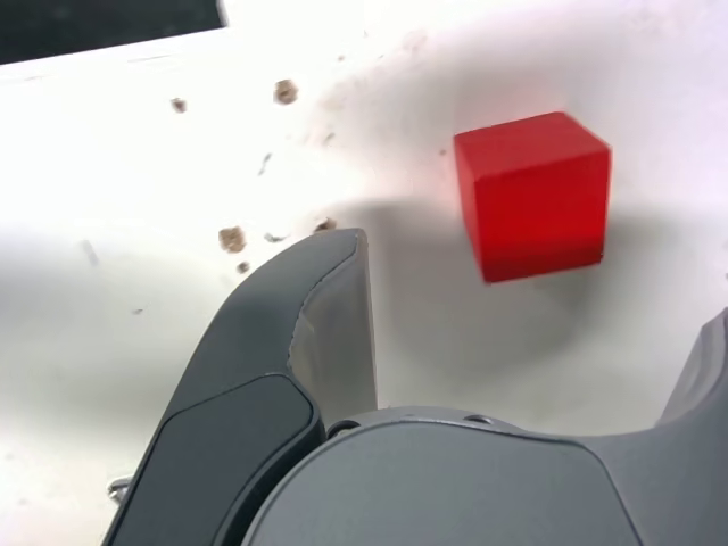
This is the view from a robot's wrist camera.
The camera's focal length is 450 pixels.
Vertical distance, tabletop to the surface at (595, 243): 0.037 metres
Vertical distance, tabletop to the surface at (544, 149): 0.029 metres
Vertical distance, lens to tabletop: 0.162 metres
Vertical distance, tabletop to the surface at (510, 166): 0.035 metres
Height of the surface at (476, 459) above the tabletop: 0.128 metres
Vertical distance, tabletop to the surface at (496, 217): 0.038 metres
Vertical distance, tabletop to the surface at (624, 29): 0.000 metres
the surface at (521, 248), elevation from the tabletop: 0.037 metres
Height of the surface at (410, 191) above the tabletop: 0.000 metres
